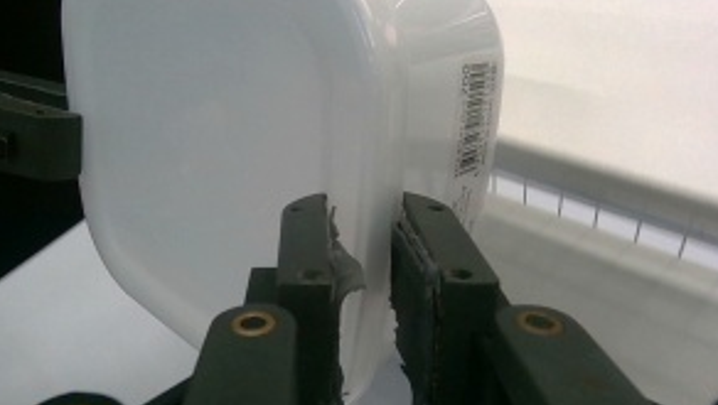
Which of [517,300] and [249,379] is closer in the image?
[249,379]

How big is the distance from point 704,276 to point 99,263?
1.538 feet

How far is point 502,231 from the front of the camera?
39.7cm

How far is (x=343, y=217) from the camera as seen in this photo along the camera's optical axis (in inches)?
4.59

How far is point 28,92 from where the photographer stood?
7.11 inches

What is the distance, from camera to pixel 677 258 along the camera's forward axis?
35.5 centimetres

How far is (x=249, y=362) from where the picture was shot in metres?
0.061

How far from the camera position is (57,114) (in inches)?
6.49

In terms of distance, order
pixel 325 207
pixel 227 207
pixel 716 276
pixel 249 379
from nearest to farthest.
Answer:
1. pixel 249 379
2. pixel 325 207
3. pixel 227 207
4. pixel 716 276

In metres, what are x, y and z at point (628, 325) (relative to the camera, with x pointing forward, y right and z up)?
(0.327, 0.158, -0.073)

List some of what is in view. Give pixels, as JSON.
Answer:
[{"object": "barcode label", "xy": [478, 121]}]

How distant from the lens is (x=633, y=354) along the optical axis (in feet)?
1.029

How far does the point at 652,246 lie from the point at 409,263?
33.2cm

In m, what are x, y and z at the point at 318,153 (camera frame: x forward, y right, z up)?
(0.123, -0.010, 0.011)

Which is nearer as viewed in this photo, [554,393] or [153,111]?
[554,393]

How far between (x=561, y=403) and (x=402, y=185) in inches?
2.46

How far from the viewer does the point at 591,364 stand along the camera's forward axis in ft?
0.210

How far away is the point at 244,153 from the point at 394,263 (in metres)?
0.067
